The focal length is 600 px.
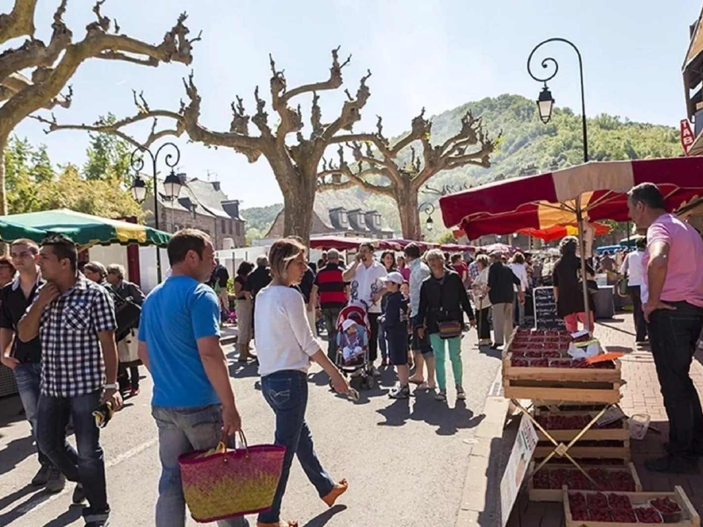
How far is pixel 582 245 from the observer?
6.62 m

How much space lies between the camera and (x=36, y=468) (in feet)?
17.4

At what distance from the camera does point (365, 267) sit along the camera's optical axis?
28.6 feet

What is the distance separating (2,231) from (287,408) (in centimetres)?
586

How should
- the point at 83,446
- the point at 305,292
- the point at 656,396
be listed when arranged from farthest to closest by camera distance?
the point at 305,292
the point at 656,396
the point at 83,446

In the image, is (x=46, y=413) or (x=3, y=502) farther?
(x=3, y=502)

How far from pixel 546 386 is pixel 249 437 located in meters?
3.11

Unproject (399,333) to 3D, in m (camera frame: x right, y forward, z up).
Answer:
(0.61, 7.53, -0.89)

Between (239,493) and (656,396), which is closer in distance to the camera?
(239,493)

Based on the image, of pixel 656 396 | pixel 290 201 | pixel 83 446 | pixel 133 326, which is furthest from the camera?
pixel 290 201

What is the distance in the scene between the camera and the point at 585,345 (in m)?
4.53

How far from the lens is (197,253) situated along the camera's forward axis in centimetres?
307

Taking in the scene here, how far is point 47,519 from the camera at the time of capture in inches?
164

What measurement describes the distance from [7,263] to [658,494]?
19.9ft

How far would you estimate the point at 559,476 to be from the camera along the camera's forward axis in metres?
4.06

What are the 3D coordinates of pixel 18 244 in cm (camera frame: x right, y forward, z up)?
(-253, 452, 15)

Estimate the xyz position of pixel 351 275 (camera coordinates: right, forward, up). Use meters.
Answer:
(-0.01, 9.16, -0.19)

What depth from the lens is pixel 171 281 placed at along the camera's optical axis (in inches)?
117

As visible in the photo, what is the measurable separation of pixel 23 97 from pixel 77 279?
346 inches

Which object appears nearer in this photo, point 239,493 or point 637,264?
point 239,493

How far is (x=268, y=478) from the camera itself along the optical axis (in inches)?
113

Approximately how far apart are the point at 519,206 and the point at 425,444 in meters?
2.39

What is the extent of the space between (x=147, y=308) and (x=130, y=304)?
3835mm
